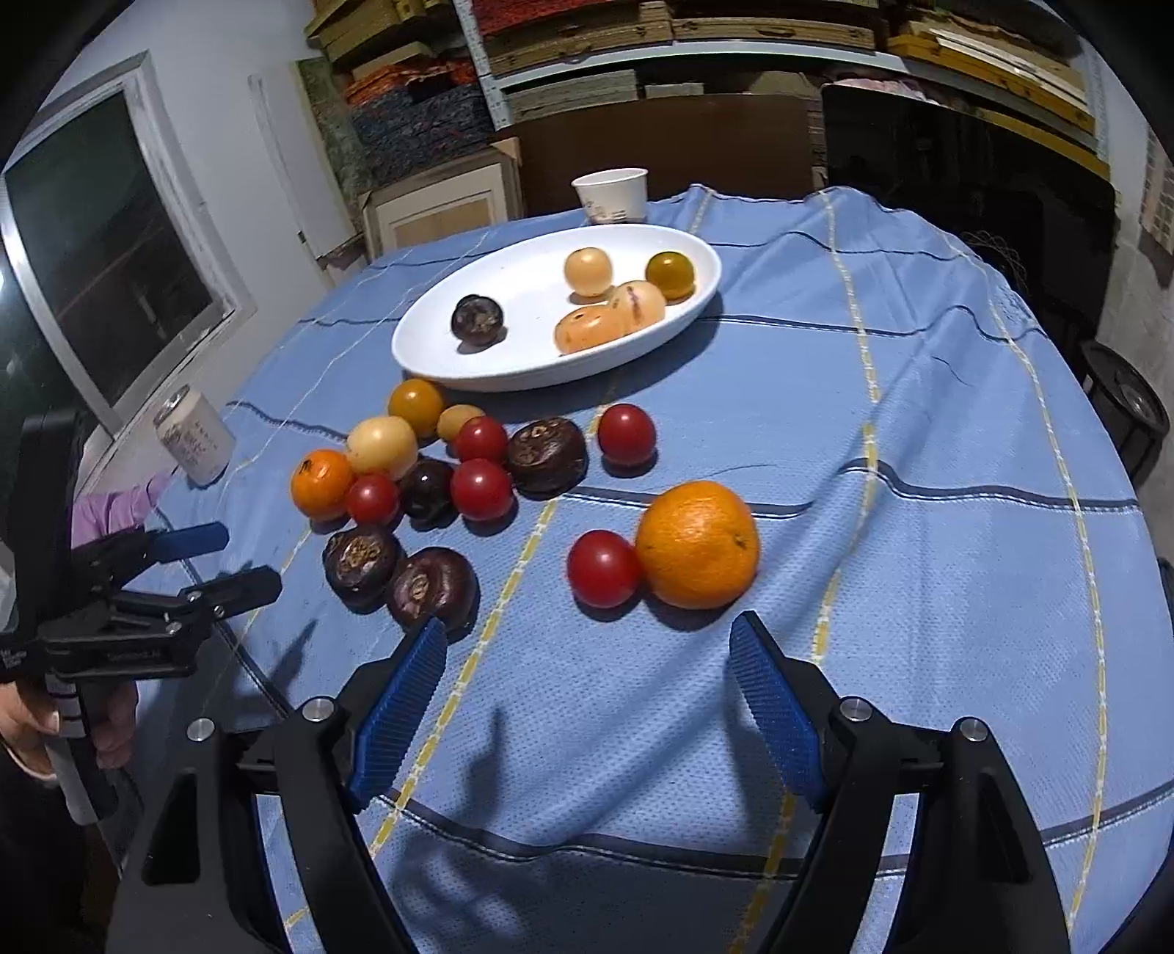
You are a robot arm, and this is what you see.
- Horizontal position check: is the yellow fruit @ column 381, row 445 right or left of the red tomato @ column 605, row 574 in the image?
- left
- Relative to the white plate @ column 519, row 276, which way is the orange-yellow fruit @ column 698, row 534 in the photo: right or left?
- right
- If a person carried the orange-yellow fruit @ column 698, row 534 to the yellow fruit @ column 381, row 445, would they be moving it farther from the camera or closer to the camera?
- farther
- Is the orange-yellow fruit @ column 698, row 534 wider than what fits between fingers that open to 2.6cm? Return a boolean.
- true
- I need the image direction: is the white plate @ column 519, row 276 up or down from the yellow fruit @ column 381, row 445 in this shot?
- up
